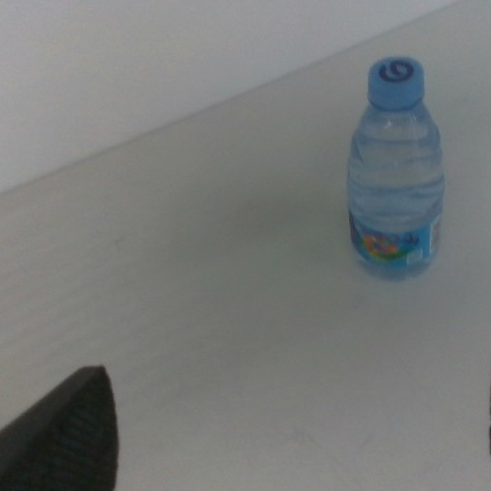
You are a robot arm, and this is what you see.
<question>Which half, bottom or top, does the blue cap near (x=396, y=77) occupy after the frame is given a three-quarter turn anticlockwise?</question>
<answer>bottom</answer>
<question>If this photo were cropped to just its left half, would most of the blue cap near (x=396, y=77) survive the crop?</question>
<answer>no</answer>
<question>With image rows numbered from the top starting at zero, is the row number of the bottle near (x=393, y=165) smaller than that of the blue cap near (x=396, y=77)?</question>
<answer>no</answer>
<question>If the camera swivels sideways, in which direction, right or left, does the bottle near (x=393, y=165) get centred before it is lost?</question>
<answer>right</answer>
